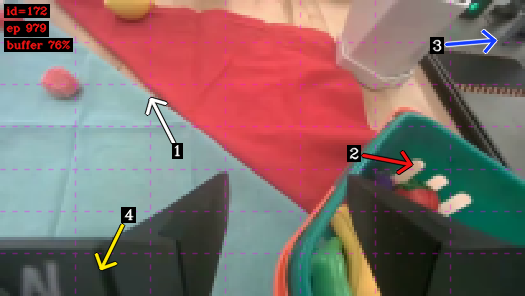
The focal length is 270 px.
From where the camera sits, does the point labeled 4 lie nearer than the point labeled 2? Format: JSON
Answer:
{"estimate": true}
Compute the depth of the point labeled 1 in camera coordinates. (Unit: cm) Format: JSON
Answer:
{"estimate_cm": 30.3}
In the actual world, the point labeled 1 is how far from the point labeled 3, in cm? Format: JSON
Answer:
{"estimate_cm": 356.6}
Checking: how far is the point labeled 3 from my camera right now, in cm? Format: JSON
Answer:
{"estimate_cm": 265.9}
